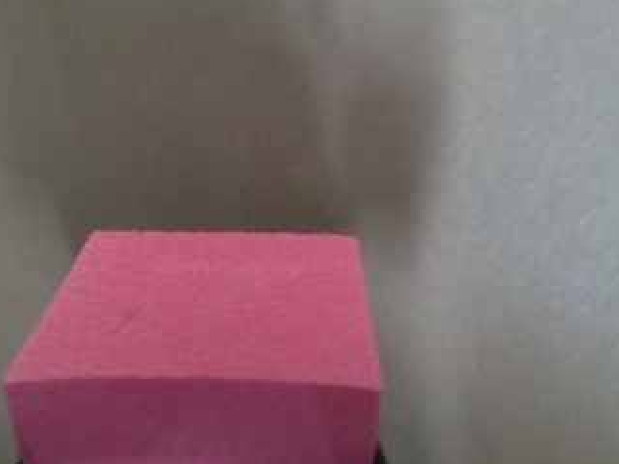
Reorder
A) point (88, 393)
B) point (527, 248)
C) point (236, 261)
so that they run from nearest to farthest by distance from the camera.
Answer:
point (88, 393) → point (236, 261) → point (527, 248)

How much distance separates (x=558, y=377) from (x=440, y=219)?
51 mm

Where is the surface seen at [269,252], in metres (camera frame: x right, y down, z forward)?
(-0.008, 0.004, 0.157)

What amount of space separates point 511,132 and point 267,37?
0.202 ft

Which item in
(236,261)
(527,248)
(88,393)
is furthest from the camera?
(527,248)

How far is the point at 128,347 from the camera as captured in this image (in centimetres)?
12.6

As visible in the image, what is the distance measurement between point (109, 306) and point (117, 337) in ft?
0.033

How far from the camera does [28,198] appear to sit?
0.198 metres

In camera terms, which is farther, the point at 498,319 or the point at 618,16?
the point at 498,319

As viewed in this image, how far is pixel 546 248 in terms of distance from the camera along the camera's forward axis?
18.6cm

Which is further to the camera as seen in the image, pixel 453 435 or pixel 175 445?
pixel 453 435

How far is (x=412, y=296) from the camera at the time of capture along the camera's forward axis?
0.194 metres

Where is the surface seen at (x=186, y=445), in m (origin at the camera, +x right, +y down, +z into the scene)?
(-0.020, 0.035, 0.125)

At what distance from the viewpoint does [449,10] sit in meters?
0.170

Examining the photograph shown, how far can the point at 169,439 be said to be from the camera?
12.4cm

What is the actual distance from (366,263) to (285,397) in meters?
0.076

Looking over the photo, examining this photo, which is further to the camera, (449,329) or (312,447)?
(449,329)

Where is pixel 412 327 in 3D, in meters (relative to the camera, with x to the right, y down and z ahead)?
(0.026, 0.024, 0.197)

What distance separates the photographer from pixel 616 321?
0.190 metres

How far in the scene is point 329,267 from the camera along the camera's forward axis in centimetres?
15.3

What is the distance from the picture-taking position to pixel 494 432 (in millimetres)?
203

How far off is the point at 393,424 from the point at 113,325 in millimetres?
101
